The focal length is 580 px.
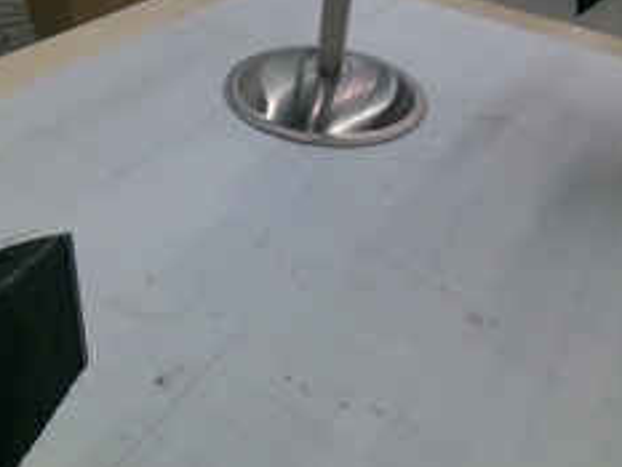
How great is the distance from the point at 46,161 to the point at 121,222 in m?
0.076

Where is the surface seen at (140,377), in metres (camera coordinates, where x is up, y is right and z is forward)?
(-0.060, -0.071, 0.239)

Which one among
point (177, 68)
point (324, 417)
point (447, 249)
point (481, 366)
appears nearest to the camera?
point (324, 417)

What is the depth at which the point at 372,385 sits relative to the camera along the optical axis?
0.246 meters

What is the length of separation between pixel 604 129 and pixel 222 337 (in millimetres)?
330

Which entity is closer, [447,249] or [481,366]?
[481,366]

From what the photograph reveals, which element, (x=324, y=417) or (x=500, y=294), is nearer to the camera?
(x=324, y=417)

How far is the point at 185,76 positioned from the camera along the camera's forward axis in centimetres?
43.2

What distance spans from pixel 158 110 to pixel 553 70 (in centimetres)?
33.2

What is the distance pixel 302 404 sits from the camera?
0.237 metres

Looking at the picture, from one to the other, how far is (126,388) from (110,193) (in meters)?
0.129

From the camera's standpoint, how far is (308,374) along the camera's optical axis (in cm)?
24.8

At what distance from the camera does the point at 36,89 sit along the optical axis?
39.9cm

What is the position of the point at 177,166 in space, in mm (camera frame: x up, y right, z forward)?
(40, -80, 347)

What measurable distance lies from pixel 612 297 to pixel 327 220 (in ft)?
0.501

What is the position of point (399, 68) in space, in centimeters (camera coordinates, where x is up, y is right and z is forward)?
(13.5, 7.1, 47.1)

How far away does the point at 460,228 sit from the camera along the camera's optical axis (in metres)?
0.328

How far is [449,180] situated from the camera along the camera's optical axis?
36.1cm

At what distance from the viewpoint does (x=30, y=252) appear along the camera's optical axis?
83 millimetres

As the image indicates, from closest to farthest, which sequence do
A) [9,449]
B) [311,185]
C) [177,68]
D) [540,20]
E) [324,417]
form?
[9,449], [324,417], [311,185], [177,68], [540,20]

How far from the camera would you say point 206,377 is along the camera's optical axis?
242 millimetres

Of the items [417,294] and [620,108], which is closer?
[417,294]

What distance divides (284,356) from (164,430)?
5.9cm
